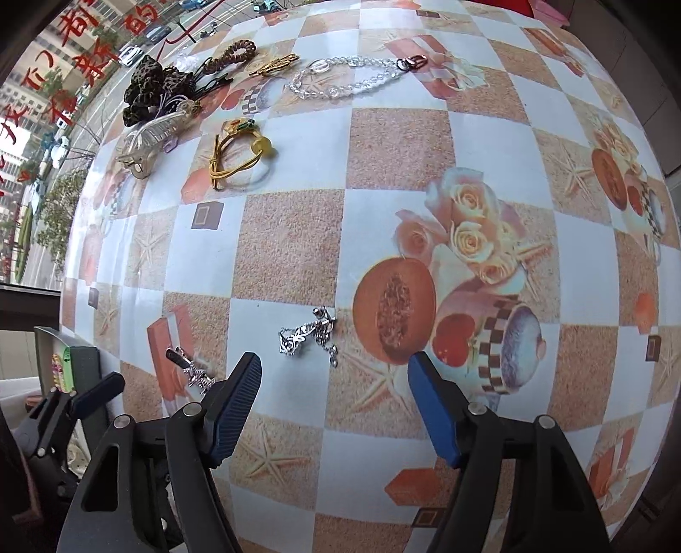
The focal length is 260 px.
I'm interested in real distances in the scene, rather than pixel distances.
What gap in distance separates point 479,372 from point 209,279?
0.546 feet

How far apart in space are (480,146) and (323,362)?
0.158 metres

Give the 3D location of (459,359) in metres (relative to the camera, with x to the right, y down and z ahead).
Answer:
(0.063, 0.035, 0.117)

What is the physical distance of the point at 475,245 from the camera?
0.121 metres

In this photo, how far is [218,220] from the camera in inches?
6.22

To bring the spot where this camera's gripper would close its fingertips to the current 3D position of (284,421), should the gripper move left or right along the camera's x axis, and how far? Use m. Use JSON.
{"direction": "left", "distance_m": 0.029}

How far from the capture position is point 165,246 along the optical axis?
168 mm

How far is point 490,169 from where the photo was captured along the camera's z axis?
0.122 meters

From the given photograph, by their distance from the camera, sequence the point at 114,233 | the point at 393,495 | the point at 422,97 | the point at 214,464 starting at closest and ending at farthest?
1. the point at 214,464
2. the point at 393,495
3. the point at 422,97
4. the point at 114,233

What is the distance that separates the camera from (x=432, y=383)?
0.273 ft

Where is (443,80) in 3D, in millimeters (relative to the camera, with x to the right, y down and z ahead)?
(81, -155, 133)

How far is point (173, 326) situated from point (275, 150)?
0.140m

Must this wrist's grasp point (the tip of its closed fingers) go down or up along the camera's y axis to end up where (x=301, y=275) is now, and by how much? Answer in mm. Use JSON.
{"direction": "up", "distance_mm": 44}

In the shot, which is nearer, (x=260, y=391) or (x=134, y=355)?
(x=260, y=391)

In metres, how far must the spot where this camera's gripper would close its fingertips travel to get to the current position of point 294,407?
0.037

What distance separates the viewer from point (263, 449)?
13.5cm

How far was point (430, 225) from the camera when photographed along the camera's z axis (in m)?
0.128

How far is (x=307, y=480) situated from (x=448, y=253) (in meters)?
0.153

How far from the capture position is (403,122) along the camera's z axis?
137 mm

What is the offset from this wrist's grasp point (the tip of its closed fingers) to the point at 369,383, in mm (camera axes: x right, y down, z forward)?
(17, 11, -3)

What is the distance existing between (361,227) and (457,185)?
0.060 m

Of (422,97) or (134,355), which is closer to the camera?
(422,97)

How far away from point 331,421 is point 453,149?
171mm

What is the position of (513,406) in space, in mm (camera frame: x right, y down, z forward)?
(97, 62, 106)

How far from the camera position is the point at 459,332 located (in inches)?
4.69

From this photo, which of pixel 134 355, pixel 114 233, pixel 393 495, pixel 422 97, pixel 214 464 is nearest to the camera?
pixel 214 464
